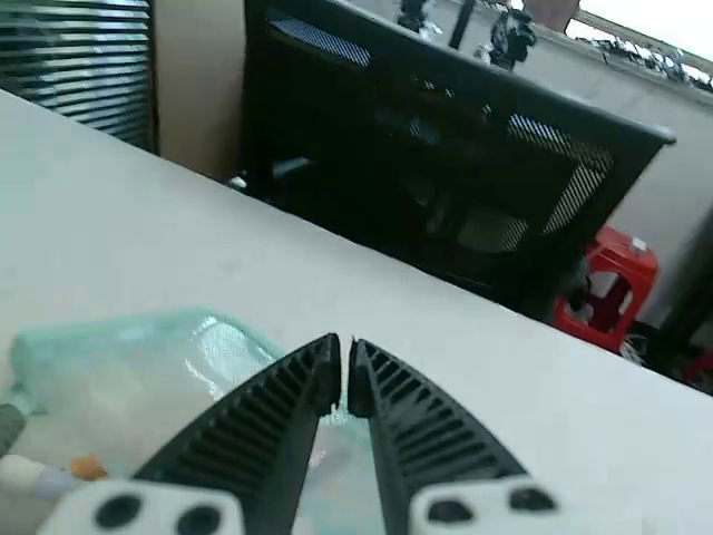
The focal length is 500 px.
Along the viewing direction, how far away is the point at (370,508)? (Unit: centimetres) A rough figure will do.

25 cm.

Along the viewing direction, how far away is the point at (224,22)? (Unit: centimetres) A rough figure will do.

112 cm.

Along the viewing direction, how far away is the point at (510,168)? (Unit: centimetres) A rough figure will do.

54 cm.

Along the viewing direction, how far away is the point at (114,278)? (Unit: centimetres) A rough figure will do.

33 cm.

Along the viewing direction, how far away is the point at (198,361)? (Unit: centimetres) A rough figure will do.

30 cm.

Along the viewing direction, how far away is the point at (674,184)? (Unit: centimetres) A rough figure will do.

165 cm.

